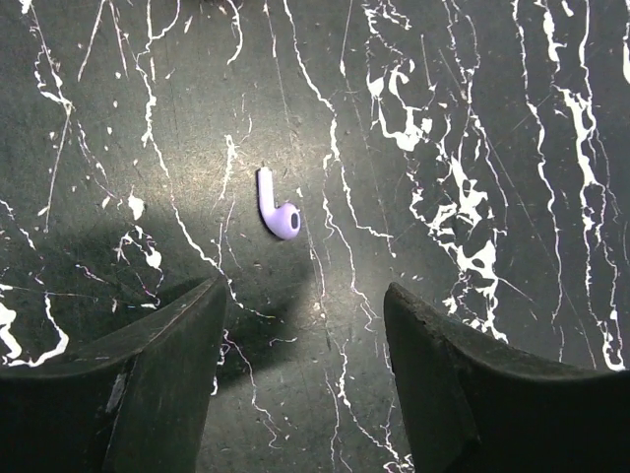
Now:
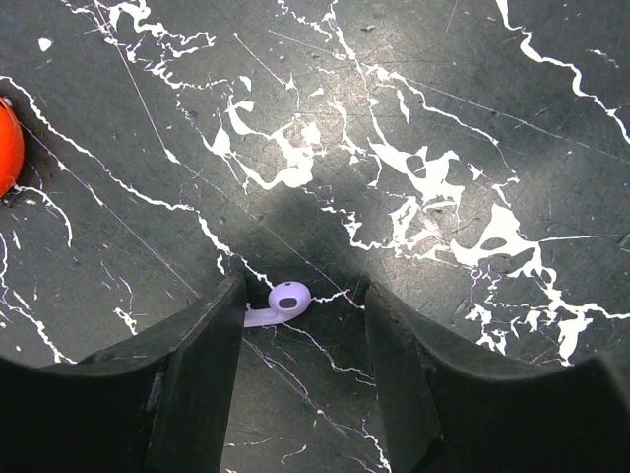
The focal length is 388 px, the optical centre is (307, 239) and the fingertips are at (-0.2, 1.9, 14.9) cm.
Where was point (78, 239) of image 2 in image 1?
[237, 65]
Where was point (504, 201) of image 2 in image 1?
[494, 242]
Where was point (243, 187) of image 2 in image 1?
[372, 123]
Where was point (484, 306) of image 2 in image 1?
[455, 300]
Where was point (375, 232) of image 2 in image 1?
[426, 208]
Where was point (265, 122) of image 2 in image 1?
[407, 96]
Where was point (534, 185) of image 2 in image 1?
[510, 243]
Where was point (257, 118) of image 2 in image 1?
[404, 90]
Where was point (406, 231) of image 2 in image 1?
[441, 222]
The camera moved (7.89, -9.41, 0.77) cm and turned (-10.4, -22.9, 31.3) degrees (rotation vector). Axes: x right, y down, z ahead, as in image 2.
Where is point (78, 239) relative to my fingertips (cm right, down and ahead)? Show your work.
In image 1: (237, 65)
Lens distortion: small
With the camera's turn undone = (237, 65) rotated by (10.4, 22.9, -31.3) degrees = (282, 10)
Parallax in y = 10 − 239 = -229 px
Pixels from centre = 10 − 239 = -229 px
Depth = (focal length × move down − pixels from centre × move ahead) / parallax = (388 × (-9.41) − (-229) × 0.77) / (-229) = (-3651.08 − (-176.33)) / (-229) = -3474.75 / (-229) = 15.2 cm
Right of the camera = (x − centre x) × depth / focal length = (78 − 307) × 15.2 / 388 = -9.0 cm
Down from the camera = (y − centre y) × depth / focal length = (239 − 239) × 15.2 / 388 = 0.0 cm
From the fingertips = (right, down, depth) − fingertips = (-9.0, 0.0, 15.2) − (-0.2, 1.9, 14.9) = (-8.8, -1.9, 0.3) cm
If I closed now, would that point be between the fingertips? no
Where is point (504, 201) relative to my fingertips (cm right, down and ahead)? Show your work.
In image 1: (494, 242)
Lens distortion: small
With the camera's turn undone = (494, 242) rotated by (10.4, 22.9, -31.3) degrees = (691, -30)
Parallax in y = -30 − 201 = -231 px
Pixels from centre = -30 − 239 = -269 px
Depth = (focal length × move down − pixels from centre × move ahead) / parallax = (388 × (-9.41) − (-269) × 0.77) / (-231) = (-3651.08 − (-207.13)) / (-231) = -3443.95 / (-231) = 14.9 cm
Right of the camera = (x − centre x) × depth / focal length = (504 − 307) × 14.9 / 388 = 7.6 cm
Down from the camera = (y − centre y) × depth / focal length = (201 − 239) × 14.9 / 388 = -1.5 cm
From the fingertips = (right, down, depth) − fingertips = (7.6, -1.5, 14.9) − (-0.2, 1.9, 14.9) = (7.8, -3.4, 0.0) cm
If I closed now, would that point be between the fingertips? no
